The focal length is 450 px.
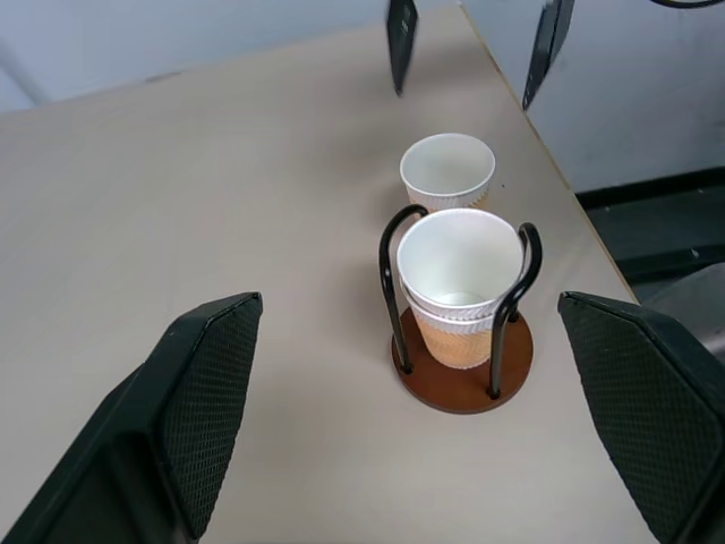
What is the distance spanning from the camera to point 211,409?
0.074m

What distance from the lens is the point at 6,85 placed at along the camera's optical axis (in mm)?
762

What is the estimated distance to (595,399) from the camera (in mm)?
89

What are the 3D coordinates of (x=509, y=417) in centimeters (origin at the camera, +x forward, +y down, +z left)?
(30.5, 9.8, -10.0)

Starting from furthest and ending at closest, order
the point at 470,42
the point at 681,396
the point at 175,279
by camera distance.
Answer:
the point at 470,42, the point at 175,279, the point at 681,396

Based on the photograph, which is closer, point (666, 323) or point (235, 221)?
point (666, 323)

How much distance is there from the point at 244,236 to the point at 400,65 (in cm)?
25.3

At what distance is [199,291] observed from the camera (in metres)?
0.417

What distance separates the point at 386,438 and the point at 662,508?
257mm

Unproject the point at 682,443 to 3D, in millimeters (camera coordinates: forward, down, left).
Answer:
(64, 25, -46)

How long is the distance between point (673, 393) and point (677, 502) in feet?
0.052

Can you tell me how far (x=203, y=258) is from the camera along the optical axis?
440mm

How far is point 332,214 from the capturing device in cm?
44.1

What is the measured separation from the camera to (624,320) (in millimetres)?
78

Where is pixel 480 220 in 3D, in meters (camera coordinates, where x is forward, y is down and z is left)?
(0.270, -0.033, -0.071)

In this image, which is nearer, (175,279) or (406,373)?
(406,373)

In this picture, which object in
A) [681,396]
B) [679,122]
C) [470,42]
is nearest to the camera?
[681,396]

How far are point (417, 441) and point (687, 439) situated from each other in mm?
261

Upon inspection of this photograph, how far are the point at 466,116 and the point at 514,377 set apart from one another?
303mm

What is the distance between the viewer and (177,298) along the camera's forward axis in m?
0.418

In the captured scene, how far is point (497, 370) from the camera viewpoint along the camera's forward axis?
271 millimetres

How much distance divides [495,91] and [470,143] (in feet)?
0.686

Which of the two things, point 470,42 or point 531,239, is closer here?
point 531,239
